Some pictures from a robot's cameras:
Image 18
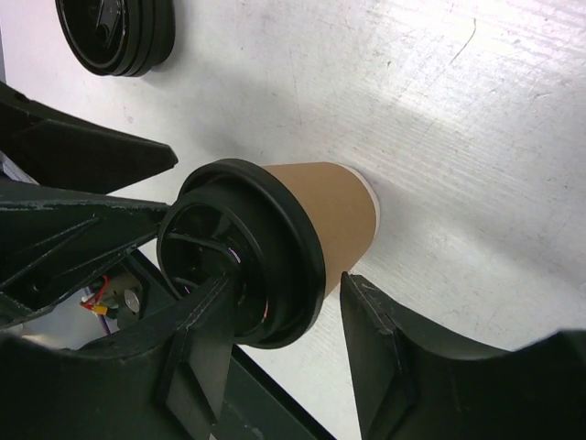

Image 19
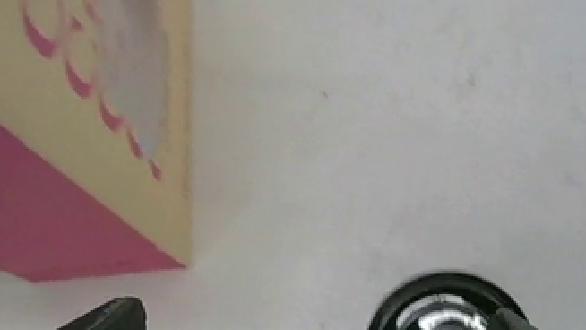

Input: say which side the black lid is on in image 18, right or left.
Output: Left.
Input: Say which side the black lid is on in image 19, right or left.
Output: Right.
